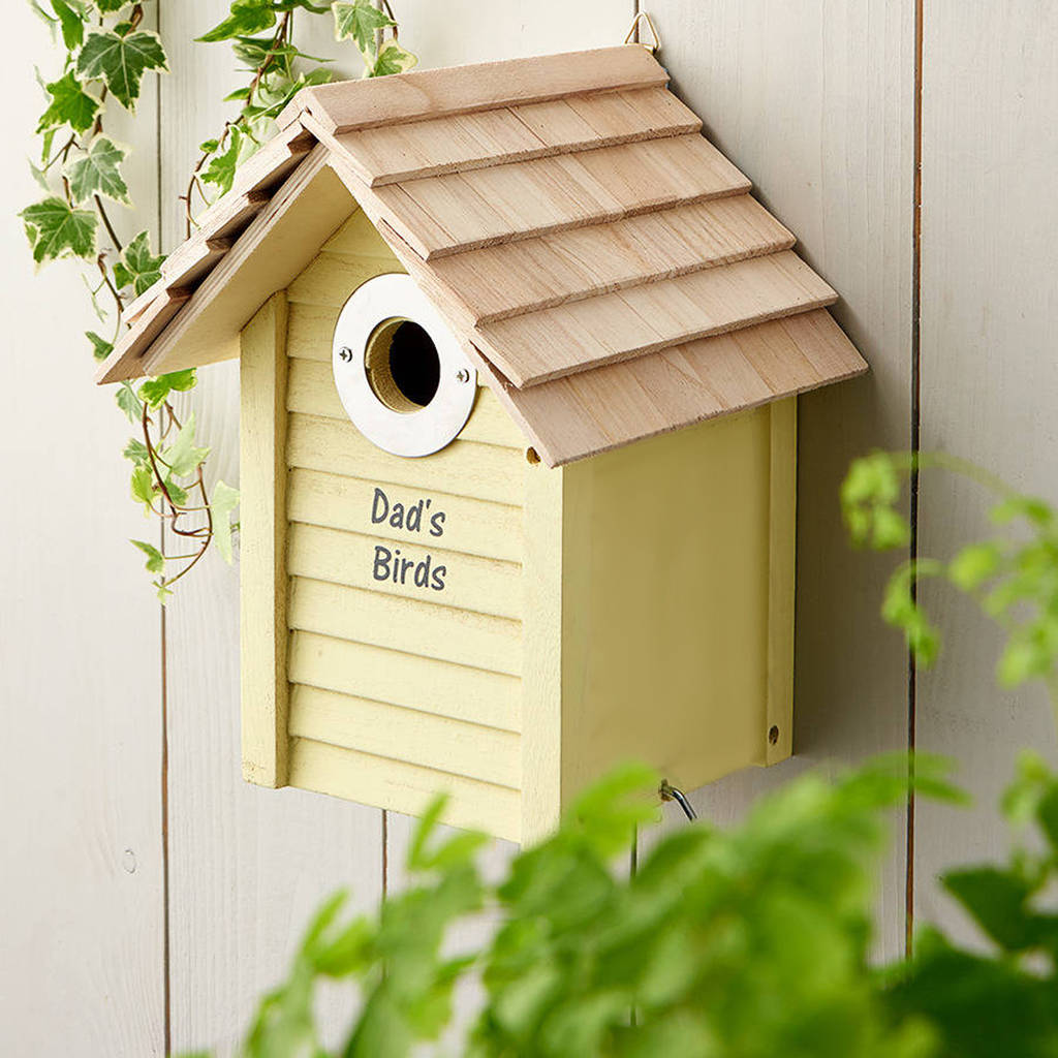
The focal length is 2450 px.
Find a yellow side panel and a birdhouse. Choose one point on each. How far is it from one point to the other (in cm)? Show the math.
Yellow side panel: at (678, 602), depth: about 79.9 cm
Birdhouse: at (501, 438), depth: about 77.3 cm
Gap in the image plane: about 7.8 cm
Depth gap = 79.9 - 77.3 = 2.6 cm
Total distance = sqrt(gap in the image plane^2 + depth gap^2) = sqrt(7.8^2 + 2.6^2) = 8.2 cm
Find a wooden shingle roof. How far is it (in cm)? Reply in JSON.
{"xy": [524, 246], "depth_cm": 75.6}
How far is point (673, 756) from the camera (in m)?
0.805
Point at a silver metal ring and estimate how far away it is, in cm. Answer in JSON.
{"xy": [361, 392], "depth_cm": 80.6}
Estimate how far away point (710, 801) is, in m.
0.894
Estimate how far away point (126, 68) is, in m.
0.985
